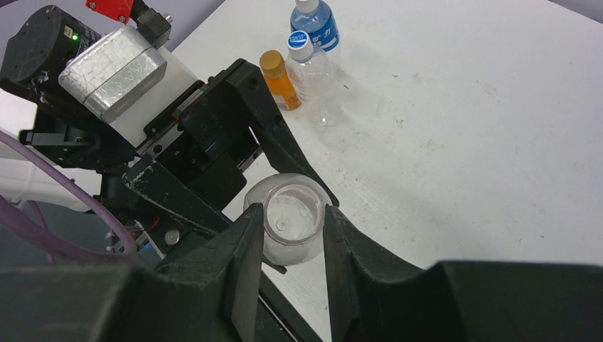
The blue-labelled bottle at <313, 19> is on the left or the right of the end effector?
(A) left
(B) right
(B) right
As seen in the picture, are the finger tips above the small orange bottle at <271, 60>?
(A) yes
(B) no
(B) no
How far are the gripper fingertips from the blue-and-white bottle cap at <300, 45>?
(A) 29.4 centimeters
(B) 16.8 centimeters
(A) 29.4 centimeters
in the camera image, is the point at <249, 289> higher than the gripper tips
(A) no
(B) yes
(A) no
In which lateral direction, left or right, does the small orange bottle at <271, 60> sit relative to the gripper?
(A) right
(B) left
(B) left
